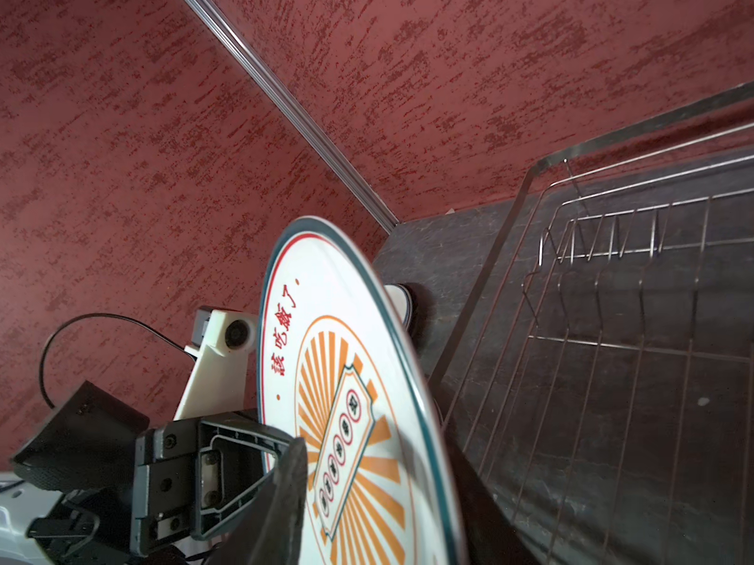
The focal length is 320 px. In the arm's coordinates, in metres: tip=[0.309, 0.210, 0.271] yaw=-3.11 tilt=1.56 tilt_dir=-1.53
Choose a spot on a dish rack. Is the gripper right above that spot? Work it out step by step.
Dish rack: pixel (602, 391)
Where the gripper would land: (391, 477)
Gap right in the picture ≈ 0.075 m
Gap up in the picture ≈ 0.150 m
Picture right, in the arm's axes = (cos(yaw), sin(yaw)) = (cos(-3.11), sin(-3.11)) = (-1.000, -0.032)
Picture up, in the arm's axes = (-sin(yaw), cos(yaw)) = (0.032, -1.000)
Move = gap right * picture right + gap up * picture up = 0.075 * (-1.000, -0.032) + 0.150 * (0.032, -1.000) = (-0.070, -0.152) m
Target = tip + move = (0.309, 0.210) + (-0.070, -0.152) = (0.239, 0.058) m
Distance to move = sqrt((-0.070)^2 + (-0.152)^2) = 0.167 m
Lined up (within 0.02 m)? 0.167 >= 0.02, so no
